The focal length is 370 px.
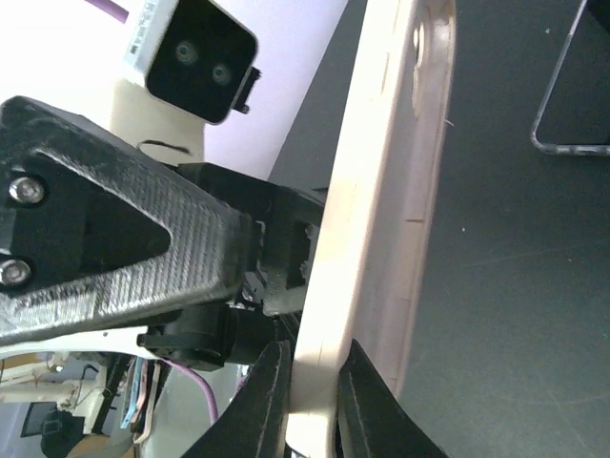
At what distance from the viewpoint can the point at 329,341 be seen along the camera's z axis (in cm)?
7.4

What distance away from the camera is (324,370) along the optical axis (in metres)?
0.073

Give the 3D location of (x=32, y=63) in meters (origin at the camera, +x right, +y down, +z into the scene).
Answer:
(-0.368, -0.229, 0.507)

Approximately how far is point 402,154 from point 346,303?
0.068m

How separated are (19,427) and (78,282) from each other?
158.14 inches

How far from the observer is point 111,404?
121.2cm

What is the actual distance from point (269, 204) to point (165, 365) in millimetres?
748

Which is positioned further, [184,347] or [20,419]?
[20,419]

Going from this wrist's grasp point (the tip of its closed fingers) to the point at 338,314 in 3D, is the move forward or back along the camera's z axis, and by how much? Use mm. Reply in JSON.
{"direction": "back", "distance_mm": 21}

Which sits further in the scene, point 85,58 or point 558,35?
point 85,58

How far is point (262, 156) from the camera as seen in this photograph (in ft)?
2.249

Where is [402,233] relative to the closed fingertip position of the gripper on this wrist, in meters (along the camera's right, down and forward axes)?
(0.032, -0.032, 0.031)

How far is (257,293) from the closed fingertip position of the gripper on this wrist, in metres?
0.434

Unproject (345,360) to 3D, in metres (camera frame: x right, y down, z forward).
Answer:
(0.009, 0.027, 0.079)

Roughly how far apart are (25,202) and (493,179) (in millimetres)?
280

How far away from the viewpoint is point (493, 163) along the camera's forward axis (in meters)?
0.278

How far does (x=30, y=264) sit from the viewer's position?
0.096 m

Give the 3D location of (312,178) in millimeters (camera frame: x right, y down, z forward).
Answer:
(15, -70, 508)

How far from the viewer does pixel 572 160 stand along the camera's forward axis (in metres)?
0.231

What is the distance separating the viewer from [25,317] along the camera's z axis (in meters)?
0.089

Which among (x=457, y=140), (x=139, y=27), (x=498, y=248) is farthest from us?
(x=457, y=140)

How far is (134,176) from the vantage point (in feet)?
0.270

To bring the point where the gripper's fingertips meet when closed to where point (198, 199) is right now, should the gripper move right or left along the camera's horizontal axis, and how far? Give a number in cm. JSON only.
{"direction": "left", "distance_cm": 2.4}

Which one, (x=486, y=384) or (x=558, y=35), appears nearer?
(x=486, y=384)

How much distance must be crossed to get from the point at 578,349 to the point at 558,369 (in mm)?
16

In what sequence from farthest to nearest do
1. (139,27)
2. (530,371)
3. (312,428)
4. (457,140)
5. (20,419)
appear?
1. (20,419)
2. (457,140)
3. (530,371)
4. (139,27)
5. (312,428)

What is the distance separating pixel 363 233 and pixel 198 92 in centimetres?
11.1
